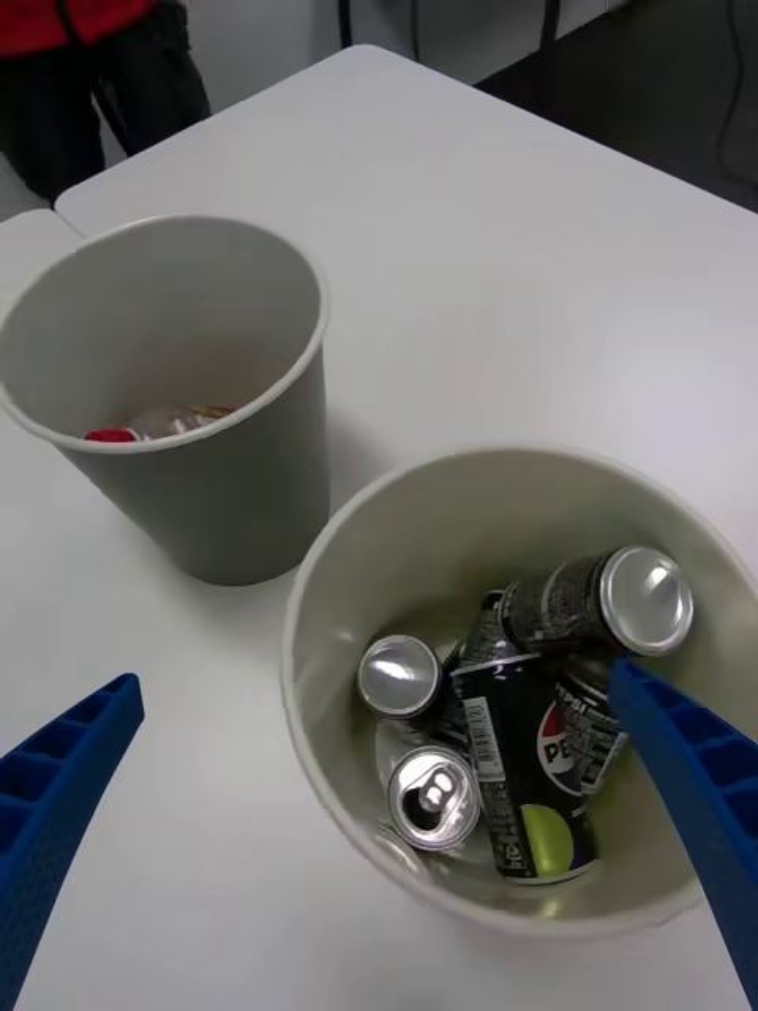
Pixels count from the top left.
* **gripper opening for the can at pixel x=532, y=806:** 4.8 cm
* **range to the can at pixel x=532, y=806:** 29.8 cm
